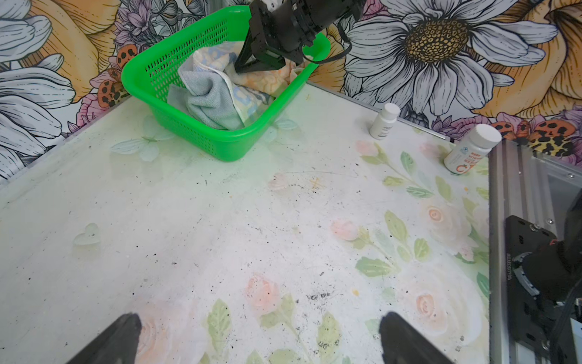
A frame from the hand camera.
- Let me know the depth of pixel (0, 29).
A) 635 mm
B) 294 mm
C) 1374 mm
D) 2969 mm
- B)
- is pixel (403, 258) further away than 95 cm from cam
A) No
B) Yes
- A)
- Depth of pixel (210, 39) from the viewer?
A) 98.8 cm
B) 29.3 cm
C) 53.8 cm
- C)
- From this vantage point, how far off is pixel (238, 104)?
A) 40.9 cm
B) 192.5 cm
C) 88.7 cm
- A)
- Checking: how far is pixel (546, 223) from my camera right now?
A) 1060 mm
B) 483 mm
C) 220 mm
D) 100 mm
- B)
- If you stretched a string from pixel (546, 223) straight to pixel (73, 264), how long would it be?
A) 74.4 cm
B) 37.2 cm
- A)
